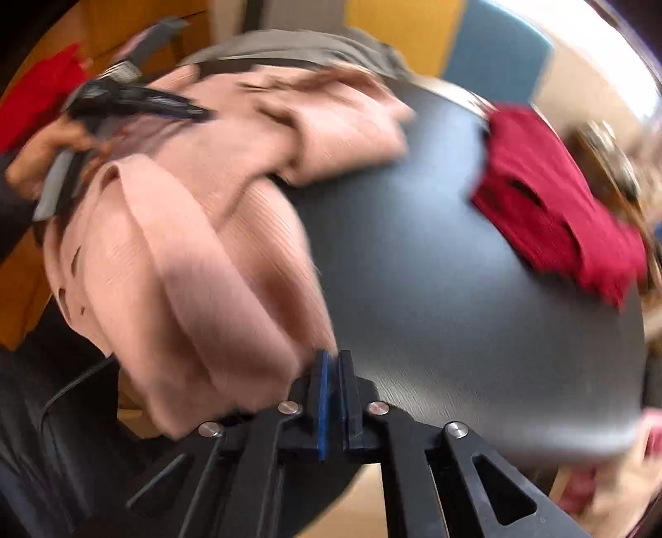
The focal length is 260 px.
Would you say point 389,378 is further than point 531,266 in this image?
No

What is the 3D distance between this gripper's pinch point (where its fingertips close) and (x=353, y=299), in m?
0.039

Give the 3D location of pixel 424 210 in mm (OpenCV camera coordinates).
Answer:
(71, -62, 180)

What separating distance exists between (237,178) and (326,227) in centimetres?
6.5

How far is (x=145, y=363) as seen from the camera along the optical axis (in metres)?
0.089

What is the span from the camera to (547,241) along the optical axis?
0.589ft

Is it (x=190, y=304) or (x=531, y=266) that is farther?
(x=531, y=266)

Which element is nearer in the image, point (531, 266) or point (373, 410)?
point (373, 410)

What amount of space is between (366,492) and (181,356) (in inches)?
4.66

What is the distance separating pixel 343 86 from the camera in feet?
0.673

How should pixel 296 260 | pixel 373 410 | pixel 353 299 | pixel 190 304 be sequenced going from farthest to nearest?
pixel 353 299, pixel 296 260, pixel 190 304, pixel 373 410

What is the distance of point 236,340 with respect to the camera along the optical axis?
0.101 m

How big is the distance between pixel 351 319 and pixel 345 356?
0.122 ft

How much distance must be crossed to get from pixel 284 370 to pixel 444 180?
0.203m

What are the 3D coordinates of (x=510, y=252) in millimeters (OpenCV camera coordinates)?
(151, -33, 176)

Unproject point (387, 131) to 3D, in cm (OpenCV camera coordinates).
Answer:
(4.7, -13.2, 17.8)

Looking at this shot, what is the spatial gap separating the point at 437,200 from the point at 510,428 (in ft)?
0.595

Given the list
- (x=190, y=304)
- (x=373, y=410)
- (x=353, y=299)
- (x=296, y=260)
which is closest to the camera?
(x=373, y=410)

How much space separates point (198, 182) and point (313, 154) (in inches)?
3.01

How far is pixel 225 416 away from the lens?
107 mm

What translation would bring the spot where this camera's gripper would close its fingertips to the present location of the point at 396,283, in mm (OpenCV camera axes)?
(39, -41, 24)

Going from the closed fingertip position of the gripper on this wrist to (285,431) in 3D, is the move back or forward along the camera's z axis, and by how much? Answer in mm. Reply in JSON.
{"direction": "back", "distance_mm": 64}

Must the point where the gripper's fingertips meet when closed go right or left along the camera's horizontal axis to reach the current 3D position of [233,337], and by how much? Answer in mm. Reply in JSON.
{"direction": "left", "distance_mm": 42}

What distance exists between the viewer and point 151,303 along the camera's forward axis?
0.304 ft

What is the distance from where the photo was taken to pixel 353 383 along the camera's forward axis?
0.088 meters

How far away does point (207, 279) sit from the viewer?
98 millimetres

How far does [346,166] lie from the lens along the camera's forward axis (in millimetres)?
175
